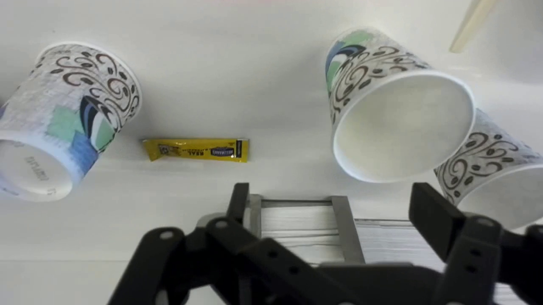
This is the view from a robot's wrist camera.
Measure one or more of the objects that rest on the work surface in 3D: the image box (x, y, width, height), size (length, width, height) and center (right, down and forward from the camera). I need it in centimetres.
patterned paper cup: [325, 28, 150, 155], [8.5, 8.3, 11.2], [8.2, -4.9, 24.0] cm

